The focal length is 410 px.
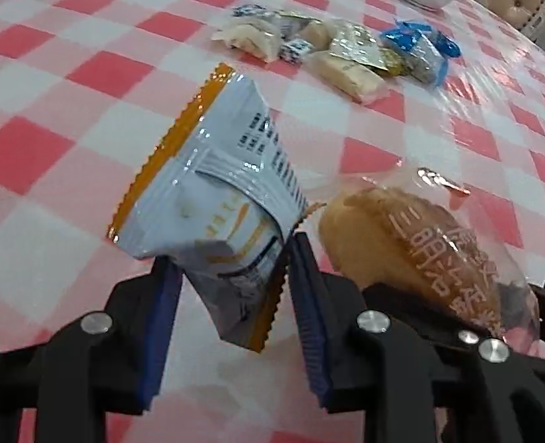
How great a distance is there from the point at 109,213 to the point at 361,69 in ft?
0.88

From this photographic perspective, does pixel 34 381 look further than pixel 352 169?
No

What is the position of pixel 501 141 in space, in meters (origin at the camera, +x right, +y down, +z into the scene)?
(0.251, -0.074, 0.387)

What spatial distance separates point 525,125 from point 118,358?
1.726 feet

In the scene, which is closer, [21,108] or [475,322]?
[475,322]

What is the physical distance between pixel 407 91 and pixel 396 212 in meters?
0.30

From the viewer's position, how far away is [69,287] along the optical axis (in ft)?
0.59

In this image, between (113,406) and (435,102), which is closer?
(113,406)

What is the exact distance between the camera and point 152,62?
0.32 metres

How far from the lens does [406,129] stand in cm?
34.8

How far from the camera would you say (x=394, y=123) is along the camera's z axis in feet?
1.15

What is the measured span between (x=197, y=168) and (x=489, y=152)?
35.6cm

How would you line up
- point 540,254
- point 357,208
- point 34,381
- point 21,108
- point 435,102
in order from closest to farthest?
point 34,381 → point 357,208 → point 21,108 → point 540,254 → point 435,102

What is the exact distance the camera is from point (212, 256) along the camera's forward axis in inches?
4.16

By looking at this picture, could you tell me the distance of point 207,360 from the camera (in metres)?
0.18

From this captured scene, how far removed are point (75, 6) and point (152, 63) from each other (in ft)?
0.49

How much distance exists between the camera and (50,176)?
215mm

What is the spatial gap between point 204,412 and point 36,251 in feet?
0.38

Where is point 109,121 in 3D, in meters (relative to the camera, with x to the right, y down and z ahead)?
(-0.112, -0.066, 0.259)

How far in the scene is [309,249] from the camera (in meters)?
0.11

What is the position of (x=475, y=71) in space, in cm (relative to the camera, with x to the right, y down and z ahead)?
(29.9, -20.2, 50.9)

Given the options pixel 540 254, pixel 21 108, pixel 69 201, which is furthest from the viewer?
pixel 540 254

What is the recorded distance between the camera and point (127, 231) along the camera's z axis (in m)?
0.10
